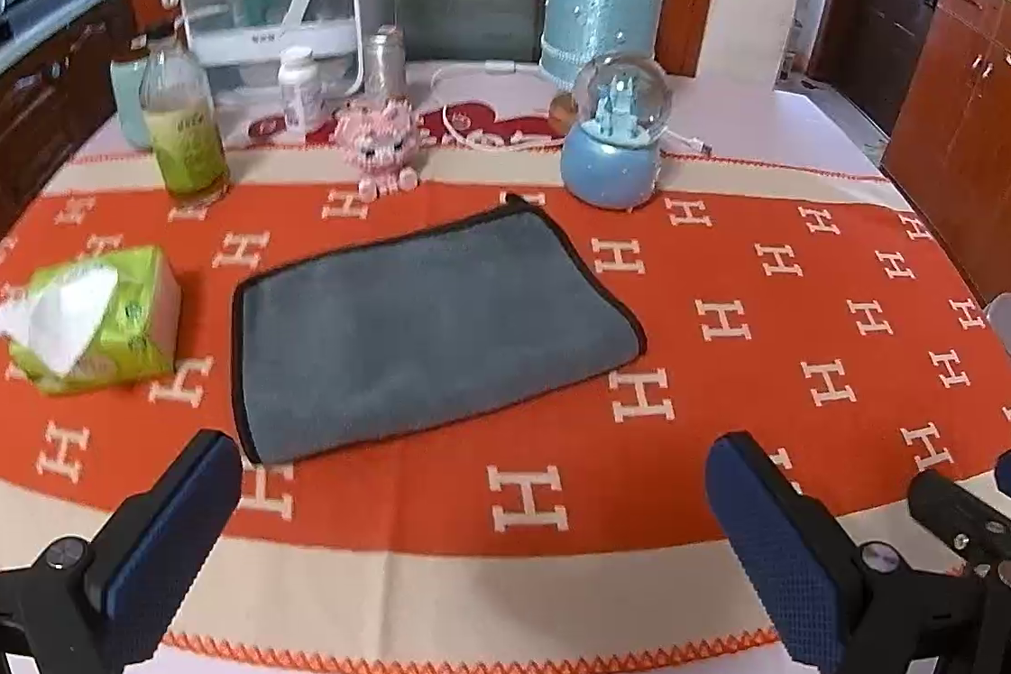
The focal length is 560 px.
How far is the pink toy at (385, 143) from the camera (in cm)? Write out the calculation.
Real span ≈ 7.5 cm
Edges: (345, 155), (417, 135)
Apparent span = sqrt((417 - 345)^2 + (155 - 135)^2) = 75 px
Depth = focal length * real span / apparent span = 560 * 7.5 / 75 = 56.0 cm
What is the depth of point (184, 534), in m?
0.083
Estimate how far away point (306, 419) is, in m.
0.335
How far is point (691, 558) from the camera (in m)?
0.296
